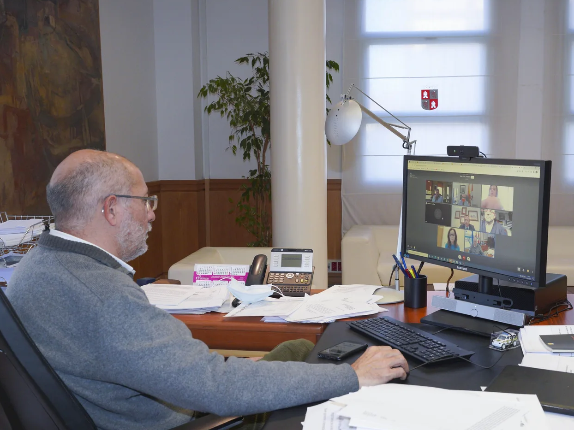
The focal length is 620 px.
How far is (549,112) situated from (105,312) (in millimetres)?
5056

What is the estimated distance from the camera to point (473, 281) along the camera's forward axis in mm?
2013

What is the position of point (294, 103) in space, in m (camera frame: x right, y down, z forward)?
(0.05, -0.66, 3.69)

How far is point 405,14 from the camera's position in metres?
5.52

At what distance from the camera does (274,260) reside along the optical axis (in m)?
2.40

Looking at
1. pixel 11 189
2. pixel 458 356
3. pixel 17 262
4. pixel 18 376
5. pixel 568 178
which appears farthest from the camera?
pixel 568 178

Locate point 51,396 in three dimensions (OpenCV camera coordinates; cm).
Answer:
(-44, 34, 122)

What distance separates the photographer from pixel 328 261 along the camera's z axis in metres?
5.92

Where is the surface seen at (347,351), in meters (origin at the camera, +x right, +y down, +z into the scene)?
(0.15, 0.35, 1.56)

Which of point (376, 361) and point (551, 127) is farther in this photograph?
point (551, 127)

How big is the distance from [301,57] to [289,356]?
231 centimetres

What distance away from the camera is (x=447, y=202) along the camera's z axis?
6.40ft

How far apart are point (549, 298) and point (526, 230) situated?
347mm

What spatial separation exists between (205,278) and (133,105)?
3.38m

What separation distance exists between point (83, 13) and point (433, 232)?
11.2 feet

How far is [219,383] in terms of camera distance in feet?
4.15

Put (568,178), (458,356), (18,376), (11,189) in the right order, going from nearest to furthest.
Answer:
(18,376)
(458,356)
(11,189)
(568,178)

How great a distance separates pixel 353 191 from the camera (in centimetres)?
571

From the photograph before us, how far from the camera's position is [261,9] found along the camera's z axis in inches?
233

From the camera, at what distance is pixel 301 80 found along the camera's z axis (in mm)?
3667

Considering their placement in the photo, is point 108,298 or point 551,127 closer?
point 108,298

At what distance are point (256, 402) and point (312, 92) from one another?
2677 millimetres

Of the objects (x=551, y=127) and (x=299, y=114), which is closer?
(x=299, y=114)
